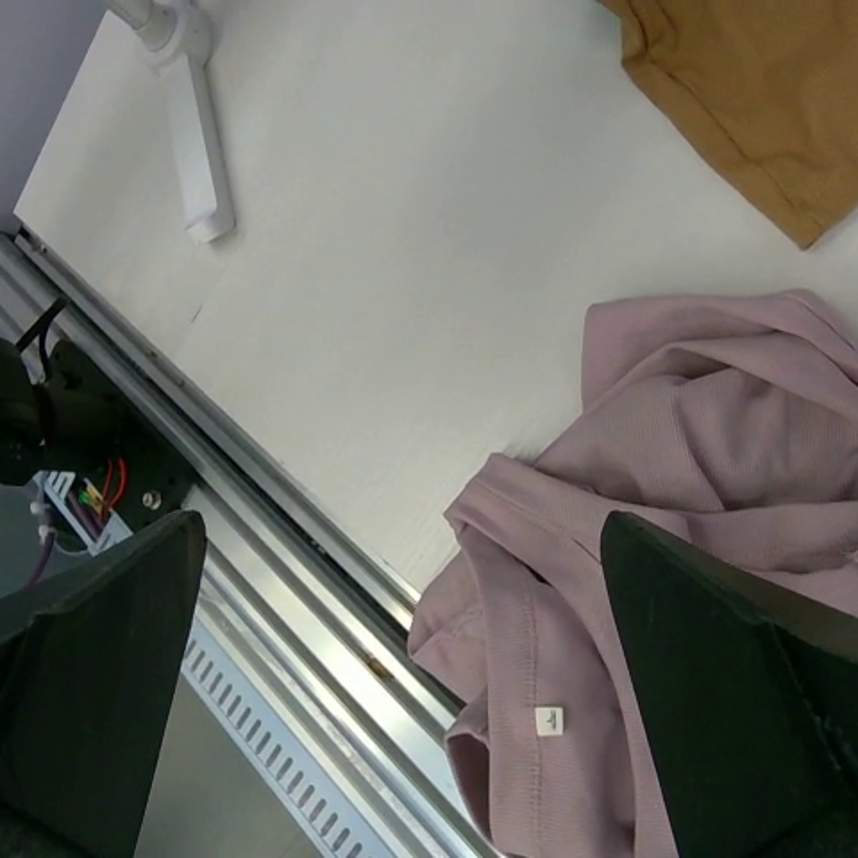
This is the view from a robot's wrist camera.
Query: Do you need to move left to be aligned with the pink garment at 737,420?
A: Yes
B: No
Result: B
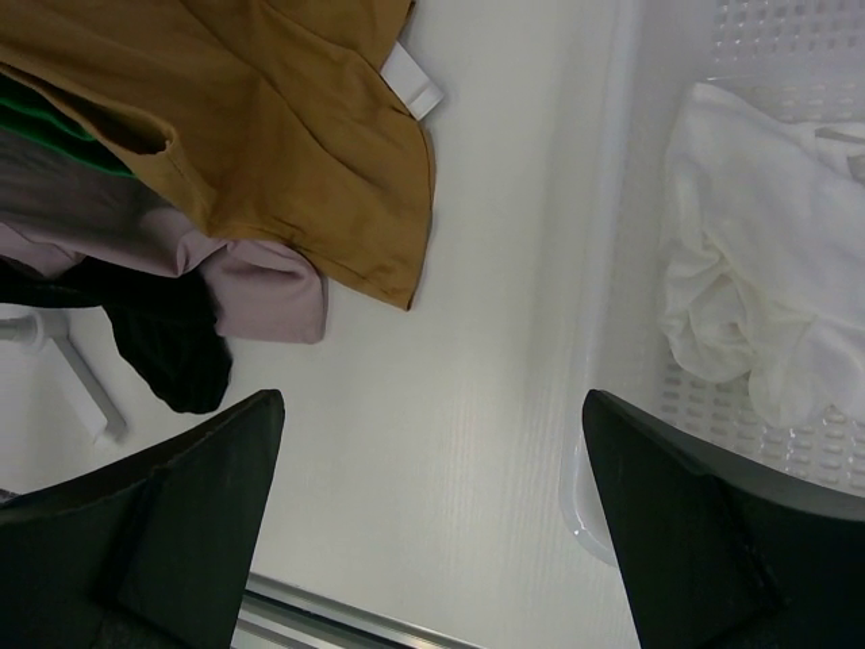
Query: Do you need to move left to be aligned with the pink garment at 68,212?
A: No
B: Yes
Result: B
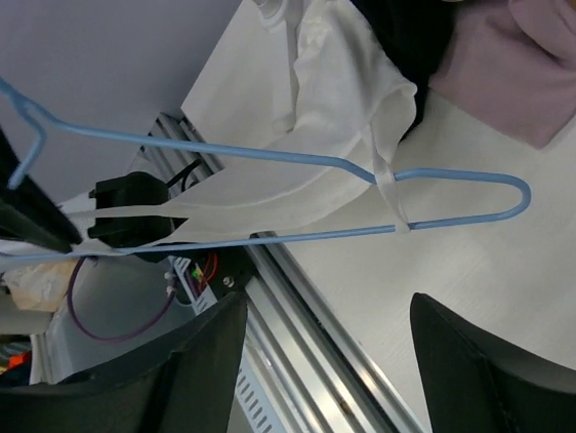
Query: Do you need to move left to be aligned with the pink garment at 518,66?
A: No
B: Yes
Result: A
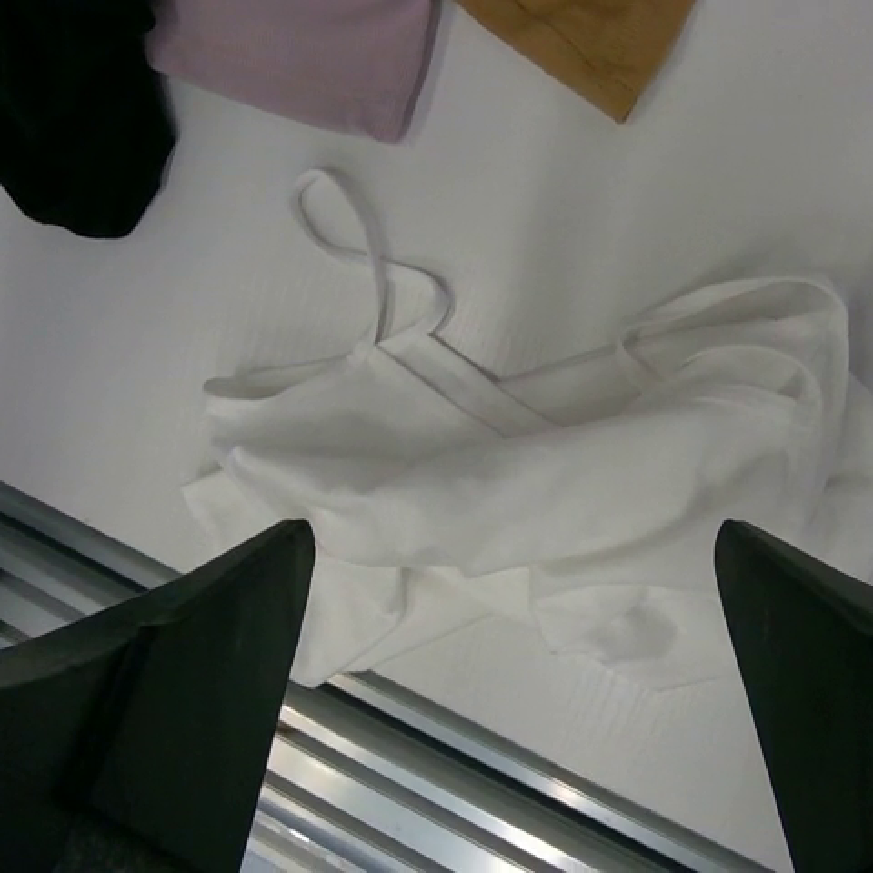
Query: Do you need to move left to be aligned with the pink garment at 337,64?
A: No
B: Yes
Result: B
